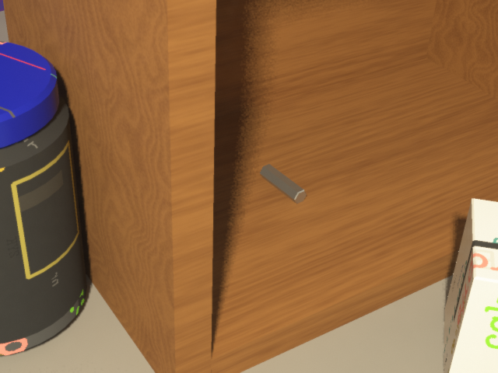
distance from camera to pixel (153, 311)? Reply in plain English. Close to 0.347 m.
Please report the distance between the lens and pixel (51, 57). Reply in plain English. It's about 0.366 m away.
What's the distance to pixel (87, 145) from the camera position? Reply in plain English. Approximately 0.358 m.
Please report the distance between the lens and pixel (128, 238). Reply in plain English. About 0.347 m.
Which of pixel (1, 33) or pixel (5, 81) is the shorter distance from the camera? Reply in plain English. I'd say pixel (5, 81).
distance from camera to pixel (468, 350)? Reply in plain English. Roughly 0.346 m.
